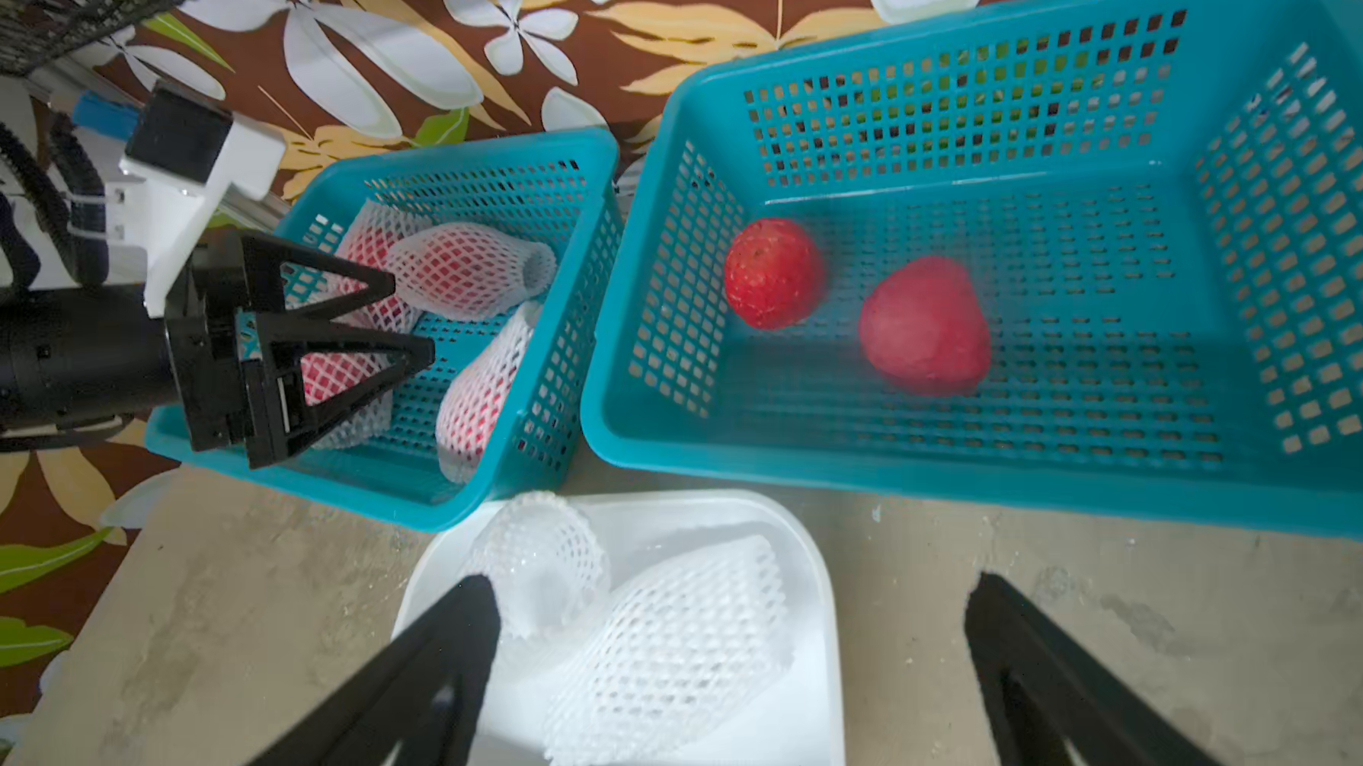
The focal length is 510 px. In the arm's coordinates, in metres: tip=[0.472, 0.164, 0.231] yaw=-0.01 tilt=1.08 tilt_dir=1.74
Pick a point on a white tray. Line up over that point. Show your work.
White tray: pixel (806, 687)
Going straight down, the gripper lands at: (865, 654)
Offset right in the image: about -0.032 m
Offset up in the image: about -0.013 m
Image right, in the arm's axes = (cos(yaw), sin(yaw)) = (cos(-0.01), sin(-0.01)) = (1.000, -0.010)
Image up, in the arm's axes = (-sin(yaw), cos(yaw)) = (0.010, 1.000)
Move = offset right * image right + offset up * image up = -0.032 * (1.000, -0.010) + (-0.013) * (0.010, 1.000) = (-0.032, -0.013) m
Target = tip + move = (0.472, 0.164) + (-0.032, -0.013) = (0.440, 0.151) m
Length of the move = sqrt((-0.032)^2 + (-0.013)^2) = 0.035 m
Lined up before moving (within 0.02 m)? 0.035 >= 0.02, so no
